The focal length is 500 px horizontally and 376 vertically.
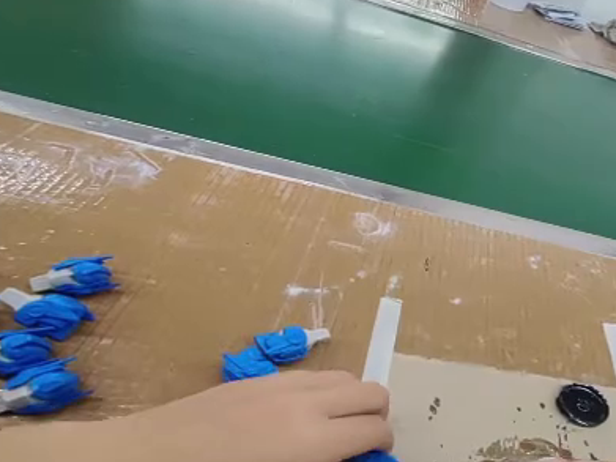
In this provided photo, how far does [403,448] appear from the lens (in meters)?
0.256

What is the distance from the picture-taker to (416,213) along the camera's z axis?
41.4 centimetres

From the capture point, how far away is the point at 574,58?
0.845 metres

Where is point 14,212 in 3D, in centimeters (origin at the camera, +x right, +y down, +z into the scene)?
(-16.9, -1.3, 35.5)

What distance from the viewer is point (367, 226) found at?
39.1 cm

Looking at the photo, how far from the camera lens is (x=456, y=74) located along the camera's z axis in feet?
6.433

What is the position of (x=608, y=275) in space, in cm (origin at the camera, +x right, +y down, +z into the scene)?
(26.0, 5.1, 38.7)

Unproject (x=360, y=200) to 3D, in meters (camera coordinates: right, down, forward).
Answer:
(0.047, -0.033, 0.417)

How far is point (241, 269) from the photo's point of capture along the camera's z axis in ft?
1.129

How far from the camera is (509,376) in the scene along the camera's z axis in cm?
29.5

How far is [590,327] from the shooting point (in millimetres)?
338

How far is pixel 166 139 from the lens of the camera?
0.445 meters
